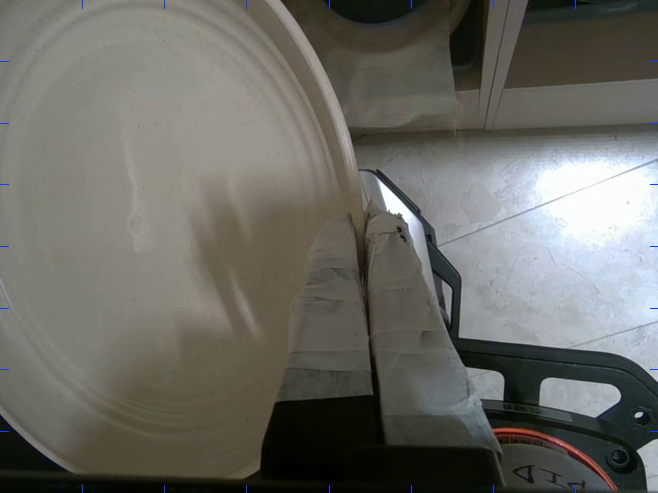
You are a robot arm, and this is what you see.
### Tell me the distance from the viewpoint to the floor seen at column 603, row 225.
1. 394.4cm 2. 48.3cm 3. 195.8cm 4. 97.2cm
4. 97.2cm

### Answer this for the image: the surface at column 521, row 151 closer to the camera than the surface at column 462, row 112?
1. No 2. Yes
1. No

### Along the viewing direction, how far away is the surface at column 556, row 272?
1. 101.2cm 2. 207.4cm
1. 101.2cm

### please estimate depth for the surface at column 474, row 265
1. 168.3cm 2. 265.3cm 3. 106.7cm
3. 106.7cm

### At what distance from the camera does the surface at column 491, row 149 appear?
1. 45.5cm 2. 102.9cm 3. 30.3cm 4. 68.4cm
2. 102.9cm

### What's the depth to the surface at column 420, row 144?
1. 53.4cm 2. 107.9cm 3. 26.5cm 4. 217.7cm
2. 107.9cm

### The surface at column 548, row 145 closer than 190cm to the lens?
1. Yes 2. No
1. Yes

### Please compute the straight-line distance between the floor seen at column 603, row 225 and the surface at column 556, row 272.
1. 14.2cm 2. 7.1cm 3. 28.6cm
1. 14.2cm

